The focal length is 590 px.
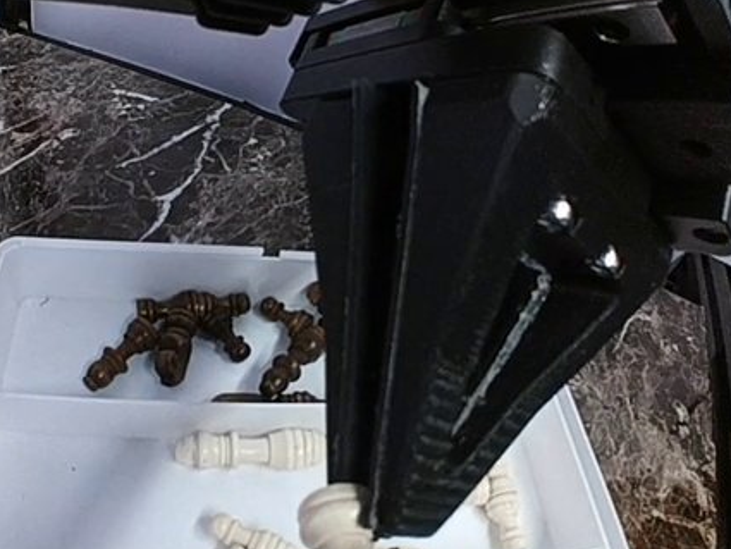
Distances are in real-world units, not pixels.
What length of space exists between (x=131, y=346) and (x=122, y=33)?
376mm

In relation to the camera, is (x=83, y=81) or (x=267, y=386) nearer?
(x=267, y=386)

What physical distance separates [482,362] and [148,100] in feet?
1.307

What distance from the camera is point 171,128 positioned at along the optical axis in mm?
405

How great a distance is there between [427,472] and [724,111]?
0.076 metres

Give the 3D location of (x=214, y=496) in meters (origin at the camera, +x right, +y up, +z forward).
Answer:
(-0.063, -0.094, 0.232)

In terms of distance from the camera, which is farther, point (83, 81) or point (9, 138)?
point (83, 81)

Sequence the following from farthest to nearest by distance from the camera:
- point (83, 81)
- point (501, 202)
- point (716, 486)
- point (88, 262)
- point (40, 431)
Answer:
point (83, 81), point (716, 486), point (88, 262), point (40, 431), point (501, 202)

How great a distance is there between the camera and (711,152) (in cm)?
8.8

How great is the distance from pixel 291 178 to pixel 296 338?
0.151 meters

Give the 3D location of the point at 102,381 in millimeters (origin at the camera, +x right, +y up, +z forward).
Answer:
(-118, -49, 246)

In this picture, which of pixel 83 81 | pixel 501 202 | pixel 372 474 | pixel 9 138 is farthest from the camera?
pixel 83 81

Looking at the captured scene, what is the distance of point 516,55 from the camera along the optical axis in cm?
7.9

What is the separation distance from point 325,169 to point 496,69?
4.1 centimetres

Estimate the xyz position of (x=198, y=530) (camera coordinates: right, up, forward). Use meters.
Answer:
(-0.068, -0.105, 0.220)

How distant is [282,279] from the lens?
29.8 centimetres

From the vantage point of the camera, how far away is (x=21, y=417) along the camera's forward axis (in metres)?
0.216

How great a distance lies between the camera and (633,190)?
0.099 m

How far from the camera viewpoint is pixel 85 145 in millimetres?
371

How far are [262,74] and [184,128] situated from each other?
0.107 m

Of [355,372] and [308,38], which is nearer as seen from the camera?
[355,372]

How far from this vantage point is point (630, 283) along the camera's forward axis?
0.355ft

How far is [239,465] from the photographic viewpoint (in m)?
0.243
